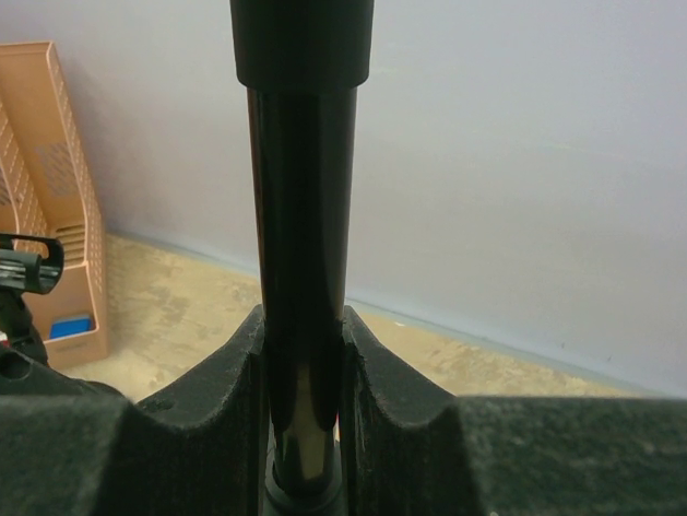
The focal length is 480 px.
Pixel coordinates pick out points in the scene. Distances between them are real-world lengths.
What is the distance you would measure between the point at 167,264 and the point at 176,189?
4.26 inches

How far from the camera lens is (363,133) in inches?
20.83

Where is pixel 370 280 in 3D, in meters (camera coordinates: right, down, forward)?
(0.034, 0.029, 0.619)

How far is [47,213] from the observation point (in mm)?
681

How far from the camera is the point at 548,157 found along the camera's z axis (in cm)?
47.3

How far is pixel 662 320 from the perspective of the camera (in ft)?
1.672

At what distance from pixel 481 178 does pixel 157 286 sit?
1.403 feet

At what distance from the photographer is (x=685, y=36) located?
15.49 inches

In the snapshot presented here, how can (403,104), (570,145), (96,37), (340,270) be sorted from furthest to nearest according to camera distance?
(96,37) > (403,104) > (570,145) > (340,270)

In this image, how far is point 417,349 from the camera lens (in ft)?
1.836

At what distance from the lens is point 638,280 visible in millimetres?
498

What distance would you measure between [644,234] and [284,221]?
0.489 m

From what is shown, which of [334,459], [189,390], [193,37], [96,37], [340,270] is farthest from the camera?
[96,37]

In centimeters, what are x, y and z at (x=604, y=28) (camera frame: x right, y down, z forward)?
(21.5, -19.0, 40.9)

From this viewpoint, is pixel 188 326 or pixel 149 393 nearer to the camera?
pixel 149 393

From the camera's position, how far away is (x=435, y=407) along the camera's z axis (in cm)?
7.4

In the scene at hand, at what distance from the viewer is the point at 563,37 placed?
0.422 meters

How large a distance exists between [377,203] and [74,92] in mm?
467

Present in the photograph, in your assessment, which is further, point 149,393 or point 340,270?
point 149,393

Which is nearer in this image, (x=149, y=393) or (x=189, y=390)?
(x=189, y=390)

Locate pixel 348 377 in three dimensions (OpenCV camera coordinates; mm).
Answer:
(1, 27, 106)

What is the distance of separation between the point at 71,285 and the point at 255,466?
50.5 cm

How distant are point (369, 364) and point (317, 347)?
16 mm
